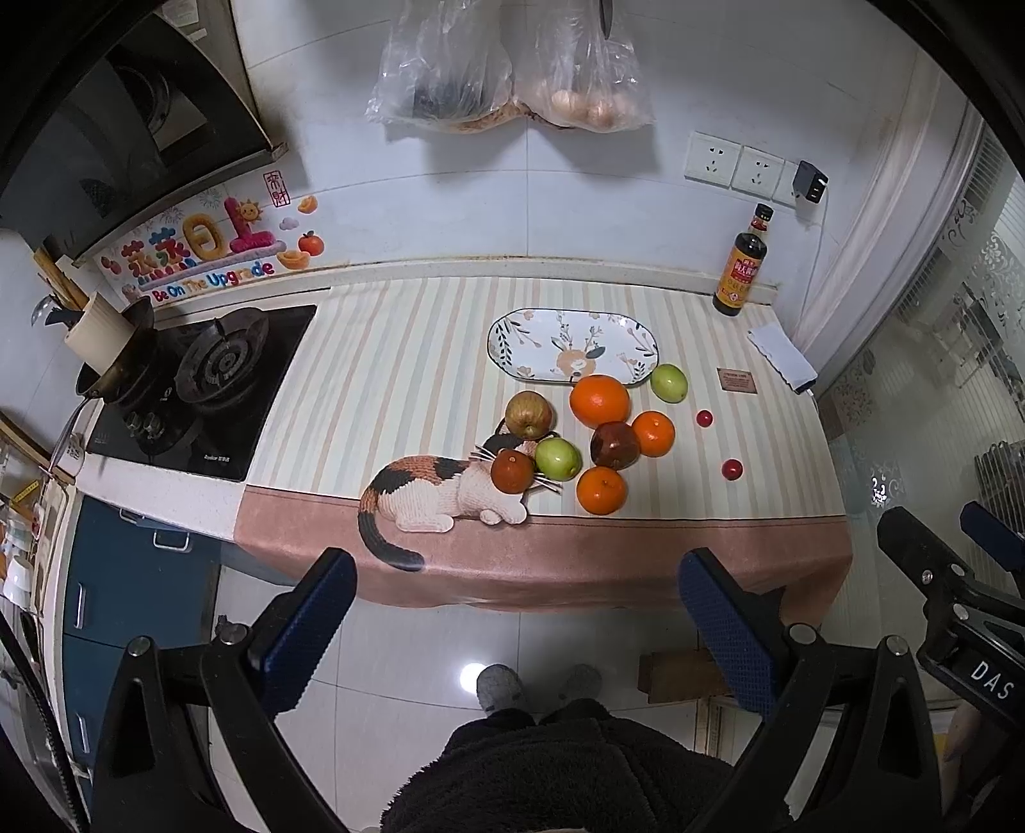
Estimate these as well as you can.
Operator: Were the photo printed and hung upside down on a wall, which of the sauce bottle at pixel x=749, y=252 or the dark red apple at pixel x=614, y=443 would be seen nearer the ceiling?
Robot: the dark red apple
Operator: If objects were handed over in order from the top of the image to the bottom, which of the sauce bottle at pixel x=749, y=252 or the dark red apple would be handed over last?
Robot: the dark red apple
